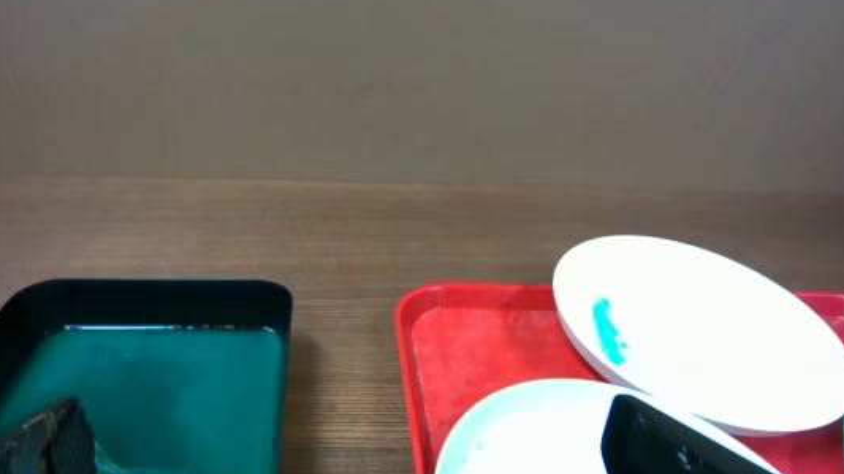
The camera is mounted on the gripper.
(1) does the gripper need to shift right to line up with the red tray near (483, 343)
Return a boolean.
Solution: True
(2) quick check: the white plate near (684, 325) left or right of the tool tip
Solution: right
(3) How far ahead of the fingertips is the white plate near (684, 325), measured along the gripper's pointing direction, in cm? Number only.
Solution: 24.5
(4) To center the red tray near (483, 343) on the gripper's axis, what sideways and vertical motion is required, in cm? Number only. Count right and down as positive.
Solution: [9.6, 15.4]
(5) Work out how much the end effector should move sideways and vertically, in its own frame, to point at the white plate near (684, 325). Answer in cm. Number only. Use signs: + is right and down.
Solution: [25.1, 15.1]
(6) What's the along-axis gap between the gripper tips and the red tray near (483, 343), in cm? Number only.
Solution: 22.7
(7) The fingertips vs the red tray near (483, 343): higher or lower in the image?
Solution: Lower
